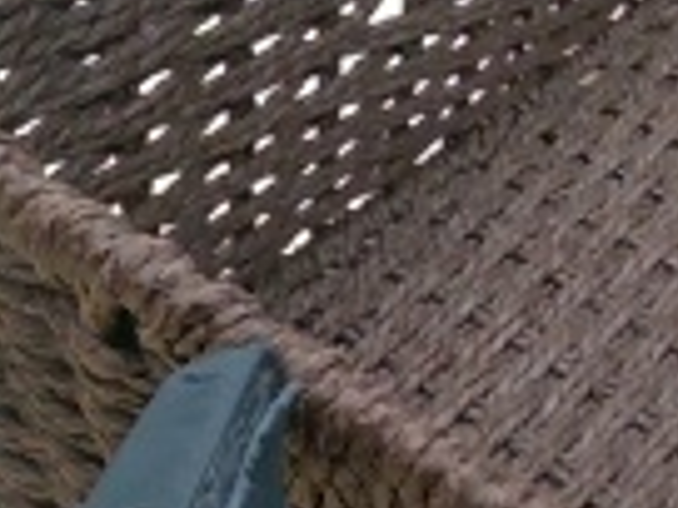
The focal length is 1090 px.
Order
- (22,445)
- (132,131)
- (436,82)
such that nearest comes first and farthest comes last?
(22,445), (132,131), (436,82)

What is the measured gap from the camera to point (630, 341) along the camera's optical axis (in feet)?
0.84

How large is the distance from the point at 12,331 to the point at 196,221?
3.27 inches

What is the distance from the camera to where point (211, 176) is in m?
0.24

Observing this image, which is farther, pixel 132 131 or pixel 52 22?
pixel 132 131

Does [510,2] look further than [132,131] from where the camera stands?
Yes

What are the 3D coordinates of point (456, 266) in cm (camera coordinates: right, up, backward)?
(3.0, -0.4, -27.4)

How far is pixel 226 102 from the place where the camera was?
0.790 feet

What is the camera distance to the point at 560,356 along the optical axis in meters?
0.25

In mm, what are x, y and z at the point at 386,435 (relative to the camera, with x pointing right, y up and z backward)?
(4, -16, -94)

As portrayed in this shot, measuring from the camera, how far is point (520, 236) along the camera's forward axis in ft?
0.93

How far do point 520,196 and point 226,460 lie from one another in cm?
21.9

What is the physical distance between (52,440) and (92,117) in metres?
0.07

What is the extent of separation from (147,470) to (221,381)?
0.048ft

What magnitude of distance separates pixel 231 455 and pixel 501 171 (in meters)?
0.23

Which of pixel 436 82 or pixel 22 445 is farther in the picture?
pixel 436 82

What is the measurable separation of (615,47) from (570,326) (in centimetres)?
11.7

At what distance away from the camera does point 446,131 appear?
0.30m

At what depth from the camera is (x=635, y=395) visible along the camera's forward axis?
24.6 cm

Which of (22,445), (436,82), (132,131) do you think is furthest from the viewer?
(436,82)

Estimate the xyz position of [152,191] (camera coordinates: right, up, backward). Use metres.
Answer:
(-0.039, 0.012, -0.232)

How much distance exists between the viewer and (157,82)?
225 millimetres

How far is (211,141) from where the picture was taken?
0.789 feet
